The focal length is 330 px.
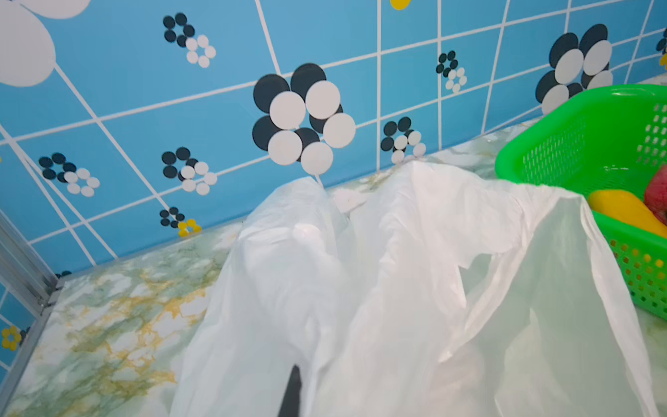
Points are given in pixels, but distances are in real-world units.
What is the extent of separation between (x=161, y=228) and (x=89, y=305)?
0.460 ft

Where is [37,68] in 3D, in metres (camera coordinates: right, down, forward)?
(-0.362, -0.160, 0.370)

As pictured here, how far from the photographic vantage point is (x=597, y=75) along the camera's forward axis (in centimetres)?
63.3

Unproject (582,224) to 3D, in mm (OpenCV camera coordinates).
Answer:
(121, 7, 174)

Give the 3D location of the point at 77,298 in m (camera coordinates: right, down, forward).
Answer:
(-0.360, 0.117, 0.447)

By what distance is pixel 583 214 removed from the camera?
0.578 ft

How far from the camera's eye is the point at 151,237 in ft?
1.735

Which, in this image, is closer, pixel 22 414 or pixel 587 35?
pixel 22 414

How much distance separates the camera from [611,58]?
0.624 m

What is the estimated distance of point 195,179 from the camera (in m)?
0.504

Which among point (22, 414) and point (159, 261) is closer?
point (22, 414)

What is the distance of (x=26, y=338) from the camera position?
0.468 metres

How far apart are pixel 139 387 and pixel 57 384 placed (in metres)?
0.105

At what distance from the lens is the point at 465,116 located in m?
0.594

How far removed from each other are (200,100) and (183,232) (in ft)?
0.690

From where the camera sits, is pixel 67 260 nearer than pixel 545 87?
Yes

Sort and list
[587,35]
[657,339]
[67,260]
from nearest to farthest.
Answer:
[657,339] → [67,260] → [587,35]

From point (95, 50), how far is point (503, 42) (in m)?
0.592

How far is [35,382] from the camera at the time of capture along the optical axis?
35.9 centimetres

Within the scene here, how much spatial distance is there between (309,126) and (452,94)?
247 millimetres

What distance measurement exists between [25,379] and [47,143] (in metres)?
0.270

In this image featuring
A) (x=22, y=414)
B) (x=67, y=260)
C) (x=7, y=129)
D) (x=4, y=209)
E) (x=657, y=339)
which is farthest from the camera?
(x=67, y=260)

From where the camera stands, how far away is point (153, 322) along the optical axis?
397 millimetres
